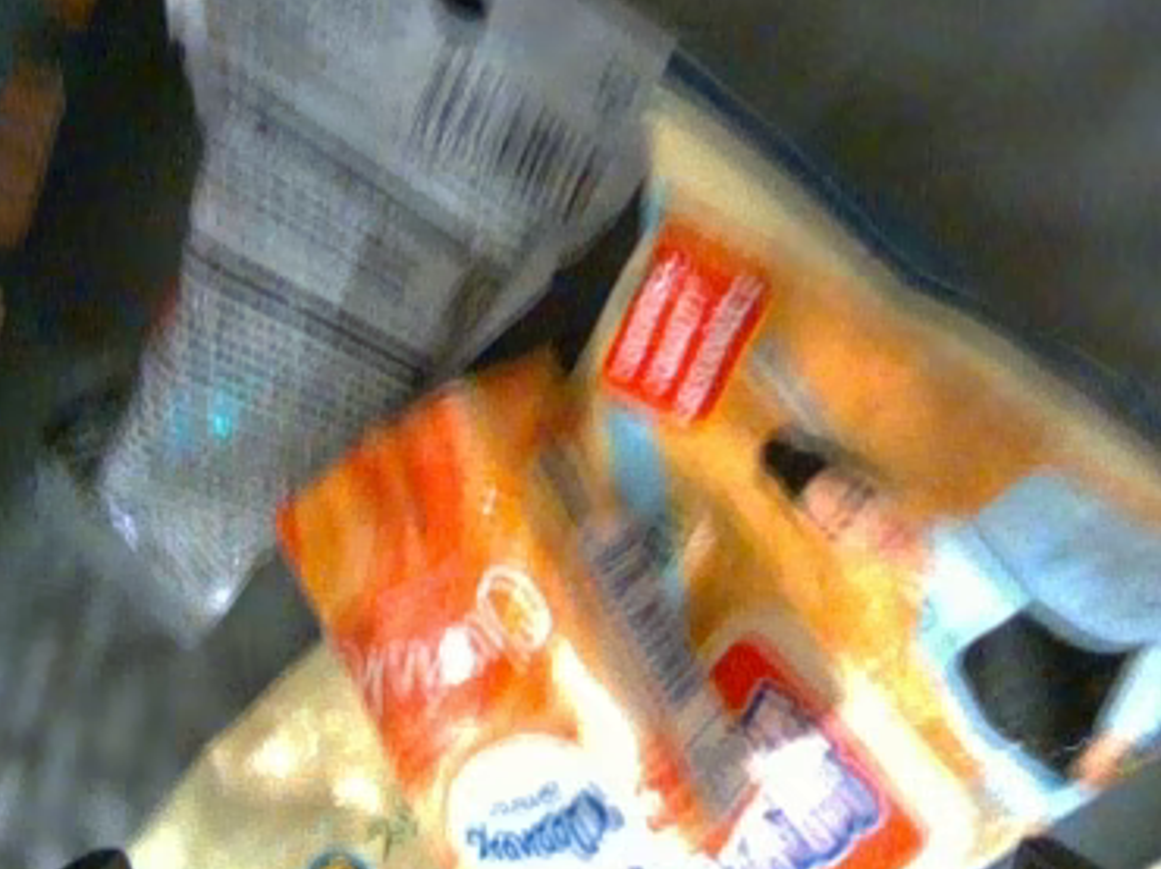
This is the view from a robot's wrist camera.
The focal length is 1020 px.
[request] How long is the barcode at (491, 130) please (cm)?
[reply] about 3.1 centimetres
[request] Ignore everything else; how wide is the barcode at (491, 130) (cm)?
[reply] about 1.3 centimetres
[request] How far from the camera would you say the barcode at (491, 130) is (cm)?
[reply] about 15.9 centimetres
